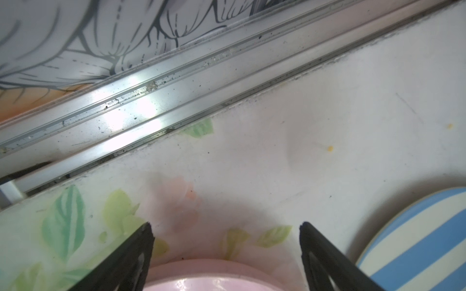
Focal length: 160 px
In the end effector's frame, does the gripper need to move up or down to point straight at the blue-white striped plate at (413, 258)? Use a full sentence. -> In the gripper's own frame, pointing straight at the blue-white striped plate at (413, 258) requires the gripper to move down.
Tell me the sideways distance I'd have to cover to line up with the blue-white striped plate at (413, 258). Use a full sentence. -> The side offset from the fingertips to the blue-white striped plate at (413, 258) works out to 177mm to the right.
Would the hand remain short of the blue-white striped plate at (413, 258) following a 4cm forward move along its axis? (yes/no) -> No.
